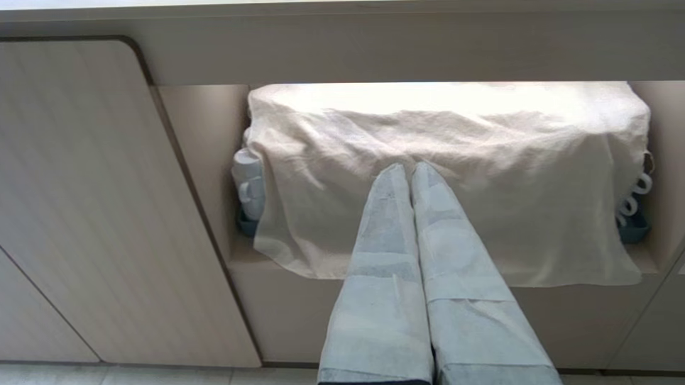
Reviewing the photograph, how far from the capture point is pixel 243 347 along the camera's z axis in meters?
1.08

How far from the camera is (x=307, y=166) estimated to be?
85.8 centimetres

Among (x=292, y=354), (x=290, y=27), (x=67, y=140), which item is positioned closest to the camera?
(x=290, y=27)

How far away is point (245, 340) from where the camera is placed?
1.05m

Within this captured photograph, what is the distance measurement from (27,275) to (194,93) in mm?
546

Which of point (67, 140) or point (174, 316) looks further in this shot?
point (174, 316)

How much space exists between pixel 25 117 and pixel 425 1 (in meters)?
0.57

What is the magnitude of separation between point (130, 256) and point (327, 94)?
0.48 metres

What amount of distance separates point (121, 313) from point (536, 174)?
0.90 m

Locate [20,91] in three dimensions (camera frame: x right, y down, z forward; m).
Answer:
(-0.429, -0.135, 0.645)

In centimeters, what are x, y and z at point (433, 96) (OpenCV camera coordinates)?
(17.6, -18.5, 87.9)

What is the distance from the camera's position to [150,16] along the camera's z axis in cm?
56.6

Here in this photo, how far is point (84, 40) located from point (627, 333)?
1.10 meters

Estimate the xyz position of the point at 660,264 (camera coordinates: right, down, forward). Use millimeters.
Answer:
(580, 131, 799)

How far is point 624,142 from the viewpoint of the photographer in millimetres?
769

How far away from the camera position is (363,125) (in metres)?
0.87

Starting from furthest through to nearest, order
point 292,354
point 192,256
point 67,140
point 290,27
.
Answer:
point 292,354, point 192,256, point 67,140, point 290,27

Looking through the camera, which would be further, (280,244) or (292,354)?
(292,354)

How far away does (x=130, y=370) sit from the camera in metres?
1.20

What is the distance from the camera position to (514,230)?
2.721 feet

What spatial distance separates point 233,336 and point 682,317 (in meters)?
0.95

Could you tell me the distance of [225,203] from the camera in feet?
2.89
